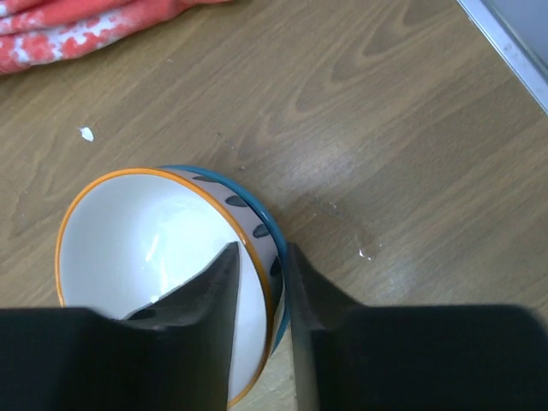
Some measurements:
- Say right or left: where is the white bowl at (141, 230) relative to the gripper jaws in the photo?
- Left
- Straight-line check: does the blue bowl at (252, 201) lie more than 4 centimetres from the fingertips? (Y/N)
- N
